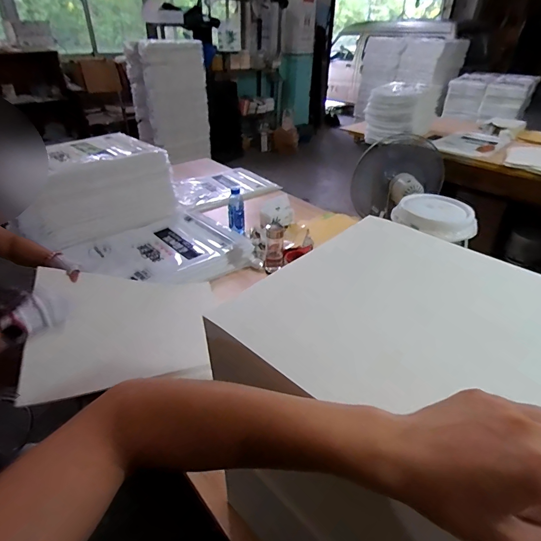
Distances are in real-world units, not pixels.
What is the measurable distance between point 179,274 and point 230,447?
1.06 meters

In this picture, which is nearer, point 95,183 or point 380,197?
point 95,183

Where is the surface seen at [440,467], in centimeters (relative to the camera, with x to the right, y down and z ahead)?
(10.7, 12.3, 22.6)

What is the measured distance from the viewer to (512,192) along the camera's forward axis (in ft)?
7.89

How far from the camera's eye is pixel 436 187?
1.78 m

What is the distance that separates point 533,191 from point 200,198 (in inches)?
81.99

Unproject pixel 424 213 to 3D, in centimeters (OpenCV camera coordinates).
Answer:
(54.7, -20.4, 127.9)

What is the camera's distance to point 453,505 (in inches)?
8.71

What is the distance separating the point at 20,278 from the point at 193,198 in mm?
889

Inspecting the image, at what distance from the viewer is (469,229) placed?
3.979 feet

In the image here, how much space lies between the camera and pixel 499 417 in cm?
23.6

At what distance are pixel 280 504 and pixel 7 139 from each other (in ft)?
4.16

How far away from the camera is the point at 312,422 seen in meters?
0.26

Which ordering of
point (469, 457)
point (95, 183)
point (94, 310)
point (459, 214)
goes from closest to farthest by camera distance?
point (469, 457) < point (94, 310) < point (459, 214) < point (95, 183)

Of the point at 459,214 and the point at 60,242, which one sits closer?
the point at 459,214

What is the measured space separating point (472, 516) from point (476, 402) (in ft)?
0.23

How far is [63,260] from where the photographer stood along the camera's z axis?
108.2 centimetres

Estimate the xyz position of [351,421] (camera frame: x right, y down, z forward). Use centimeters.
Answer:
(5.8, 10.8, 25.9)

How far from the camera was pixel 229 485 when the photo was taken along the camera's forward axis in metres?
0.69

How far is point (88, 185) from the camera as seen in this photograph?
1390 millimetres

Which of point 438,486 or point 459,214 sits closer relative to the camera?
point 438,486

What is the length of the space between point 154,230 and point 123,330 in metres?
0.51

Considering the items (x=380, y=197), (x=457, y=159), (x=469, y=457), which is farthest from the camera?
(x=457, y=159)
